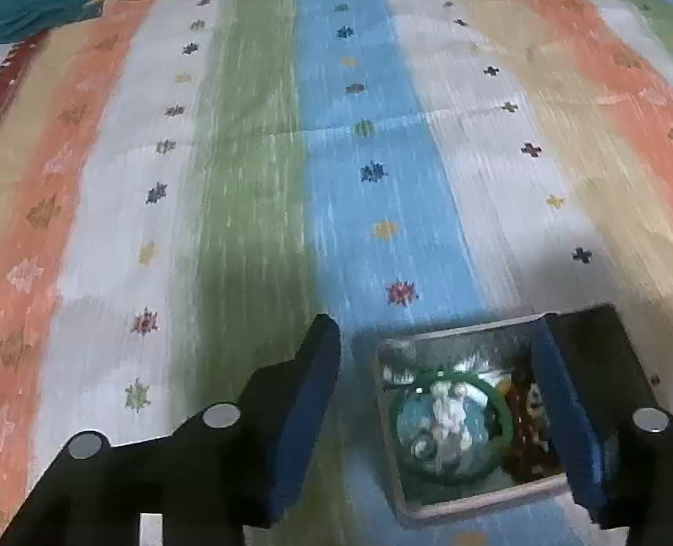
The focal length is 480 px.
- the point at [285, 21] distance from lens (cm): 54
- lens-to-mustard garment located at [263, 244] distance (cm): not visible
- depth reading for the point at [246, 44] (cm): 51
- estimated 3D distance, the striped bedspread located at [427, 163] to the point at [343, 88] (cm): 13
